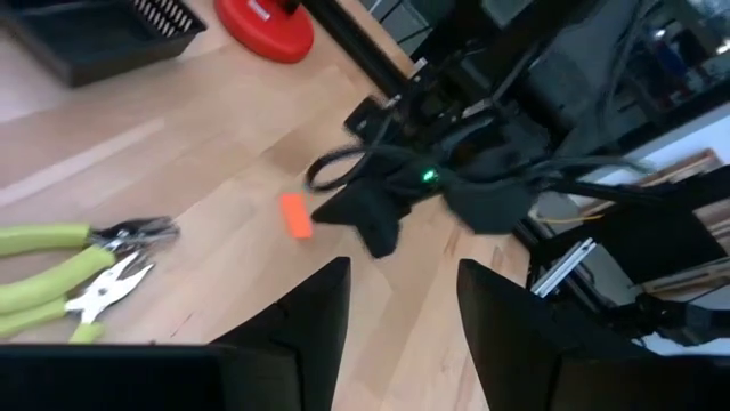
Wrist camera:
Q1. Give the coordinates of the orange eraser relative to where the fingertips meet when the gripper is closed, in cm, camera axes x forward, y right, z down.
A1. (32.0, -9.1, -0.6)

